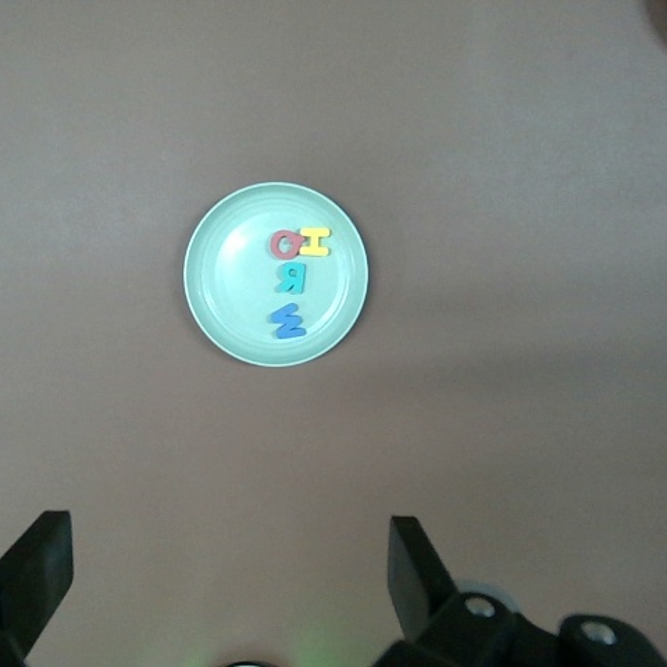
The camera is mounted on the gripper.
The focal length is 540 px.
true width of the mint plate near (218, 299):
201 mm
